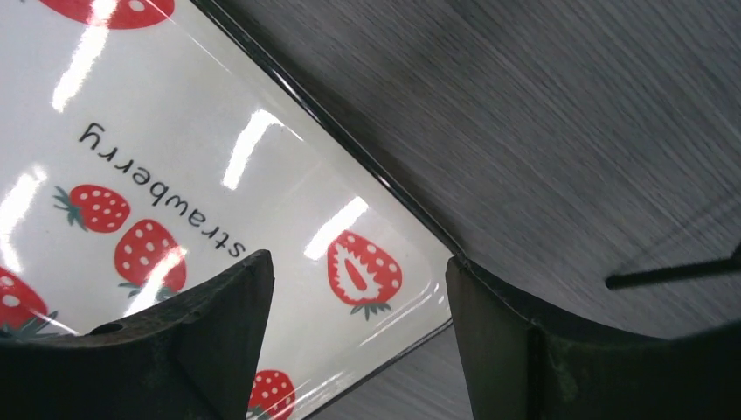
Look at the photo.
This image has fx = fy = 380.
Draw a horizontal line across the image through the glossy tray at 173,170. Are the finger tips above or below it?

below

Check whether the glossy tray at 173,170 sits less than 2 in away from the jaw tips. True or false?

false

